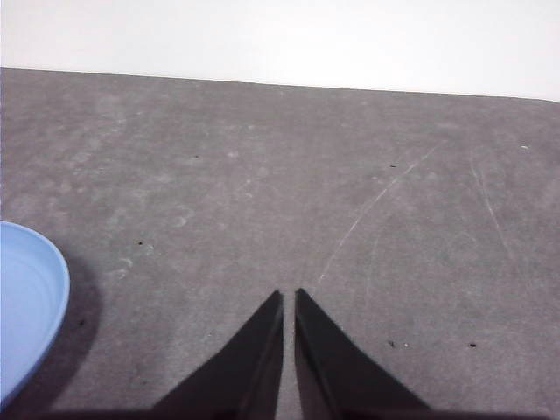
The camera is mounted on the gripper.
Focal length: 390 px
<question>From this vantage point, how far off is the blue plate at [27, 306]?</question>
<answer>I'd say 25.2 cm.</answer>
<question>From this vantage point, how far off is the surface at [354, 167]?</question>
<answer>I'd say 45.0 cm.</answer>
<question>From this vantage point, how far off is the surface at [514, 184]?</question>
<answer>I'd say 44.3 cm.</answer>
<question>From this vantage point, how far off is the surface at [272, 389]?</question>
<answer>I'd say 9.7 cm.</answer>
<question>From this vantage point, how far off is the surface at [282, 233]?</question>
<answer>I'd say 34.1 cm.</answer>
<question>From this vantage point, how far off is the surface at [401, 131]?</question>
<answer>I'd say 54.5 cm.</answer>
